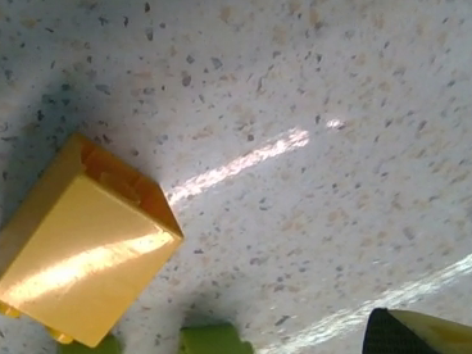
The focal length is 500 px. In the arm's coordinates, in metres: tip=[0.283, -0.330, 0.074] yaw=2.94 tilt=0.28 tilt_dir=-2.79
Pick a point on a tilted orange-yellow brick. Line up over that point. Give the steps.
Tilted orange-yellow brick: pixel (84, 257)
Going straight down, the gripper lands at: (141, 254)
Gap right in the image ~ -0.015 m
Gap up in the image ~ 0.001 m
Image right, in the arm's axes = (cos(yaw), sin(yaw)) = (cos(2.94), sin(2.94)) = (-0.980, 0.200)
Image up, in the arm's axes = (-sin(yaw), cos(yaw)) = (-0.200, -0.980)
Move = gap right * image right + gap up * image up = -0.015 * (-0.980, 0.200) + 0.001 * (-0.200, -0.980) = (0.014, -0.004) m
New position = tip + move = (0.283, -0.330) + (0.014, -0.004) = (0.297, -0.334) m
Length of the move = sqrt(0.014**2 + (-0.004)**2) = 0.015 m
Lined up to begin with (within 0.02 m)? 0.015 < 0.02, so yes
